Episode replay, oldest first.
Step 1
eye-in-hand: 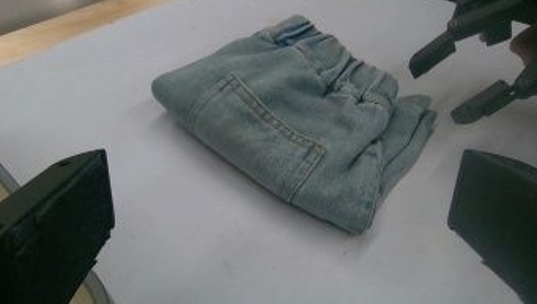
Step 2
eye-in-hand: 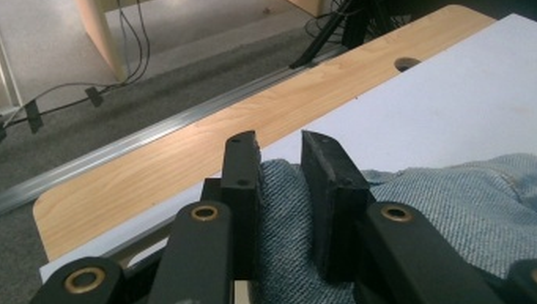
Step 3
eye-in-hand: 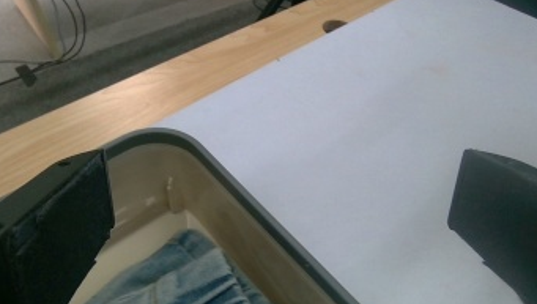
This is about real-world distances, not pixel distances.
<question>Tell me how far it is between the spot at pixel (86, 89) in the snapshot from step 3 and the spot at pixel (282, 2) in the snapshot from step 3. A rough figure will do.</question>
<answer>1.03 metres</answer>
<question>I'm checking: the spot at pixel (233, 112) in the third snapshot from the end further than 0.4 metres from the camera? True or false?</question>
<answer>false</answer>
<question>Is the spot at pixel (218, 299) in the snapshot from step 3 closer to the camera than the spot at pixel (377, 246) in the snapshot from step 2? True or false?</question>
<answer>false</answer>
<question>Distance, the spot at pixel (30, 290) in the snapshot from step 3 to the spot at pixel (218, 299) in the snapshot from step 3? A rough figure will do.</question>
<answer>0.14 metres</answer>
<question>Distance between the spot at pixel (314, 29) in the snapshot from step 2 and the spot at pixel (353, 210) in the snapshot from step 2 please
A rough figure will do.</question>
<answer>1.95 metres</answer>
